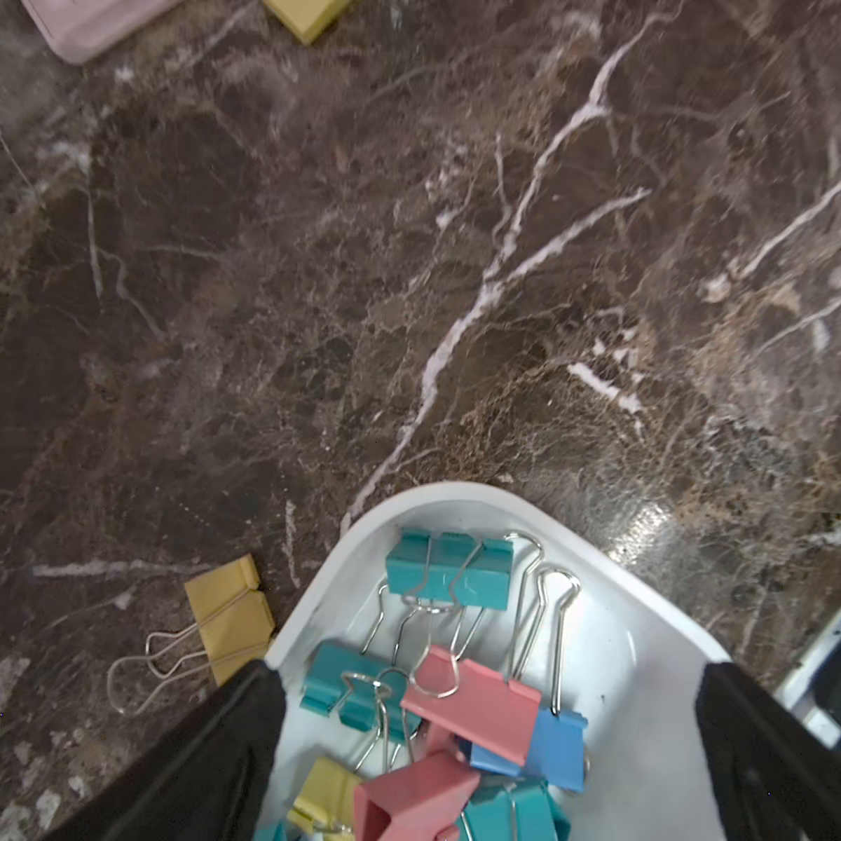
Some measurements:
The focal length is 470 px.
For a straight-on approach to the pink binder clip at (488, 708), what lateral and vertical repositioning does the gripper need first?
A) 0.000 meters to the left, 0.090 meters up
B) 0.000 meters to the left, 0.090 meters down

B) 0.000 meters to the left, 0.090 meters down

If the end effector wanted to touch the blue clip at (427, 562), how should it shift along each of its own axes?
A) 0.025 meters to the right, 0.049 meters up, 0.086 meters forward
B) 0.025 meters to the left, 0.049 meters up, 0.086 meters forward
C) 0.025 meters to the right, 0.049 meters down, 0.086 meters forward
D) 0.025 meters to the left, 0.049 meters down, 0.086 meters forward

D) 0.025 meters to the left, 0.049 meters down, 0.086 meters forward

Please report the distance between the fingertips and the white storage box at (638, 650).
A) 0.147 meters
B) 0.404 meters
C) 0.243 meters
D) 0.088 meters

A) 0.147 meters

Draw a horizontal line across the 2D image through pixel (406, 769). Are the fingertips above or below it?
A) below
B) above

B) above

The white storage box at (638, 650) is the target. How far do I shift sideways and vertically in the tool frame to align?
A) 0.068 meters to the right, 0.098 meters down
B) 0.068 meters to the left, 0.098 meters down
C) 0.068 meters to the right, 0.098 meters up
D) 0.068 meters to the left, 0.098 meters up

A) 0.068 meters to the right, 0.098 meters down

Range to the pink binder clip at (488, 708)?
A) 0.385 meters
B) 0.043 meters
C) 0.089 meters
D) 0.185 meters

D) 0.185 meters

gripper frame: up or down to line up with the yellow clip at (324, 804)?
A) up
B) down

B) down

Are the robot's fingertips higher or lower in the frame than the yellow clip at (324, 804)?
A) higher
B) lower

A) higher

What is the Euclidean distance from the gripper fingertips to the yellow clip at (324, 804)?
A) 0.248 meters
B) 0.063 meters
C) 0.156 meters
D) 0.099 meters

C) 0.156 meters

